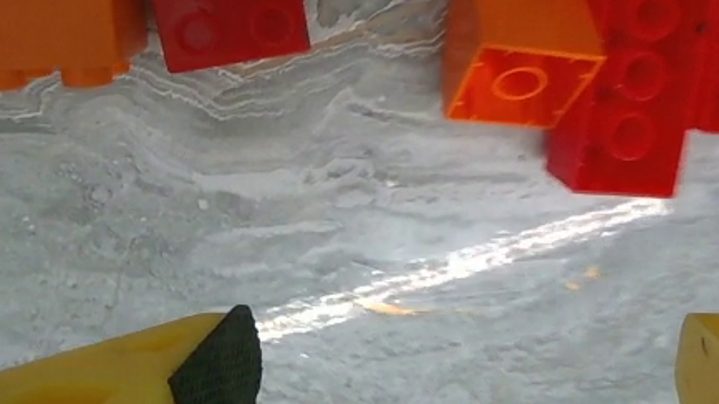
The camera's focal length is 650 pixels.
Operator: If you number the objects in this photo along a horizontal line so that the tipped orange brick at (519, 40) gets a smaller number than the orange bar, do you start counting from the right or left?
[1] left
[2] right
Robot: 2
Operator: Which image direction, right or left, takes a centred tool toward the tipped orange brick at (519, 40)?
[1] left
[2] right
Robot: 2
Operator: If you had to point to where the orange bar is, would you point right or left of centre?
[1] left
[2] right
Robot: 1
